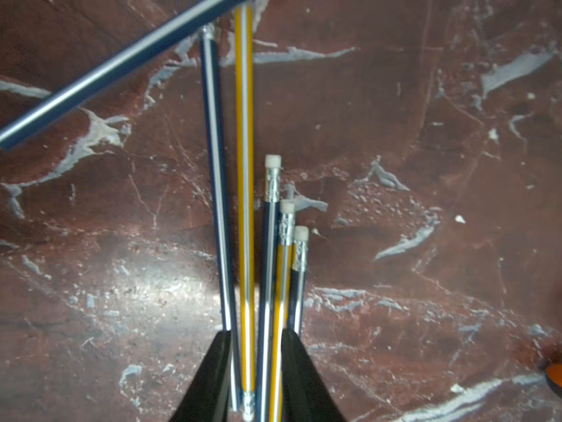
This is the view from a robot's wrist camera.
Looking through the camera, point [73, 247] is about 0.10 m away.
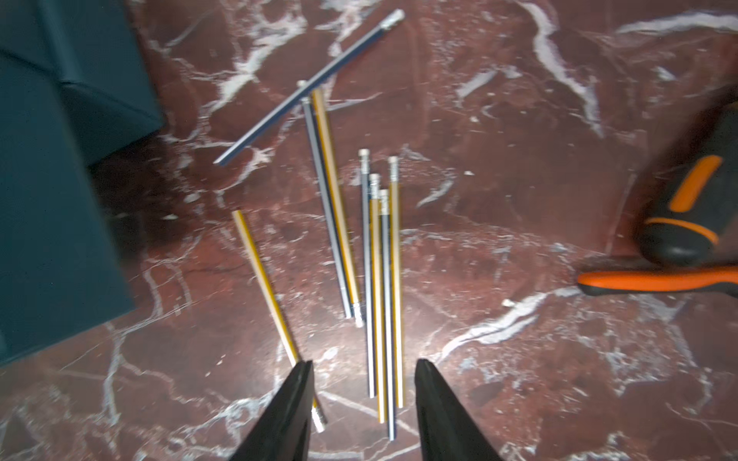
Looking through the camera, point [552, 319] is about 0.20 m away.
